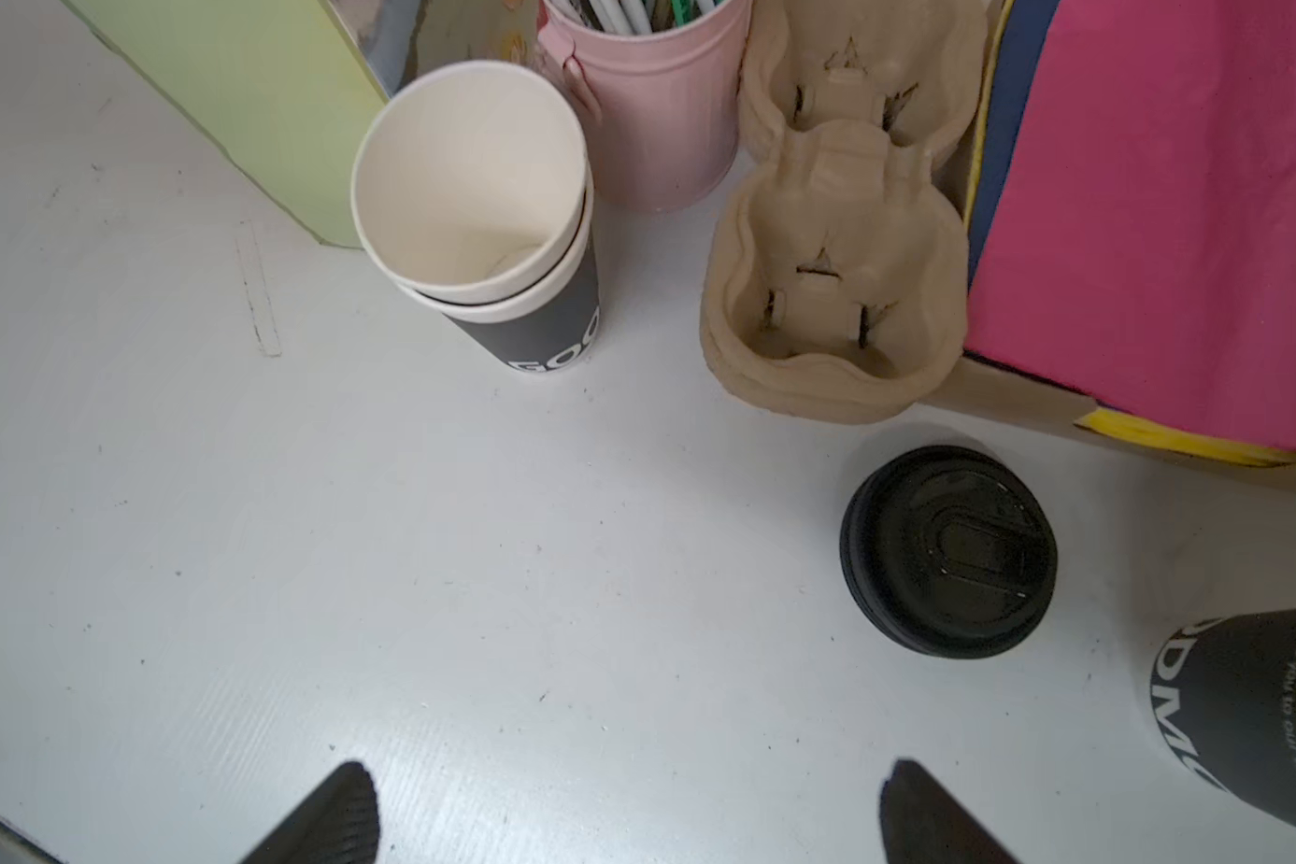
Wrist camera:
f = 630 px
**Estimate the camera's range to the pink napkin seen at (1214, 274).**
274 mm

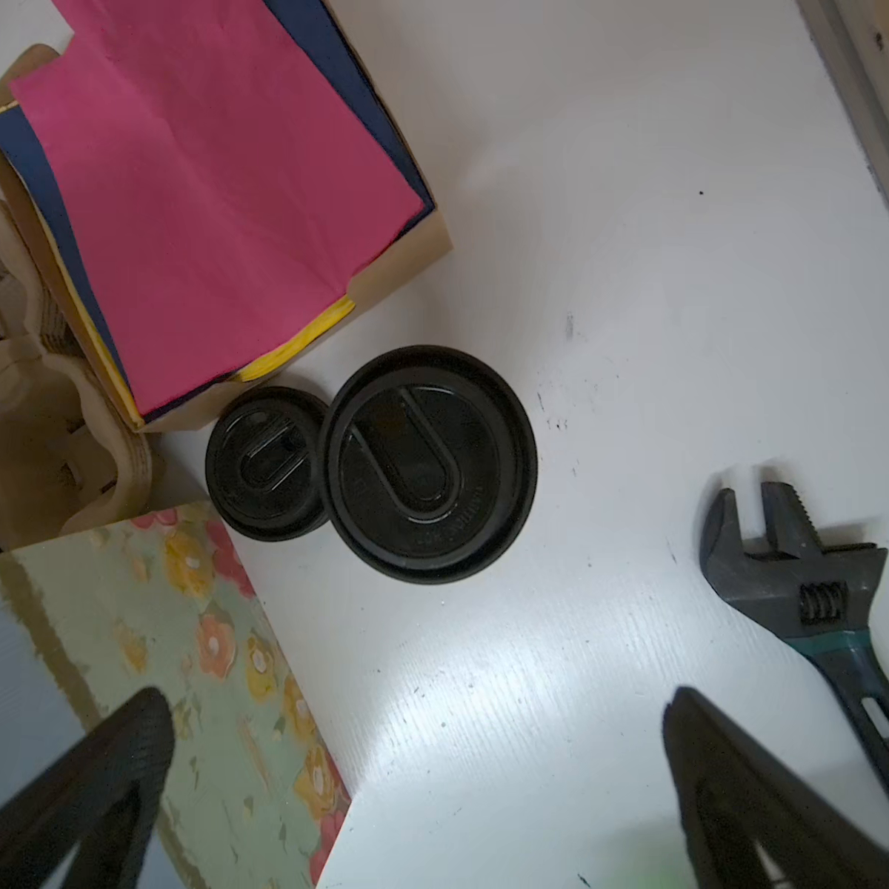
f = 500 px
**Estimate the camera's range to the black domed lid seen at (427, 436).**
189 mm

